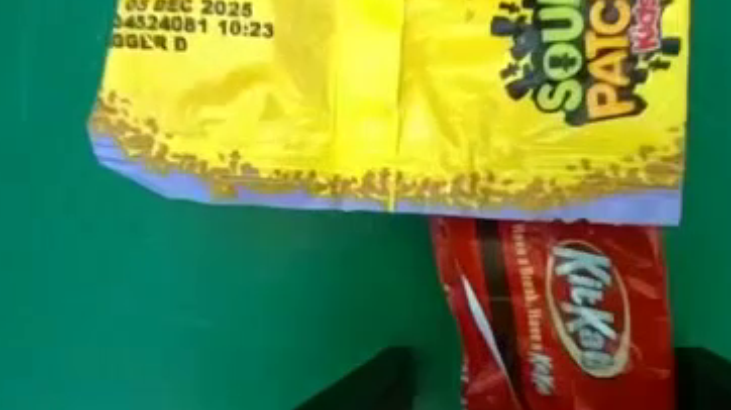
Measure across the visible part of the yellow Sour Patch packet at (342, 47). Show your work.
True size ≈ 7.4 cm
Endpoints: (112, 39), (686, 60)
Size in the image = √((686 - 112)² + (60 - 39)²) = 574 px
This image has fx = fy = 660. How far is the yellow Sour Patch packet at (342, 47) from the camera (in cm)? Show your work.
Depth = focal length × true size / size in the image = 660 × 7.4 / 574 = 8.5 cm
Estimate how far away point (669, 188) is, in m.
0.08
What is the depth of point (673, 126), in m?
0.08
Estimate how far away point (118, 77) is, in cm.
8.5
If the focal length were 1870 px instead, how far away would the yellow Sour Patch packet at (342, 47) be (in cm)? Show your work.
Depth = focal length × true size / size in the image = 1870 × 7.4 / 574 = 24.1 cm
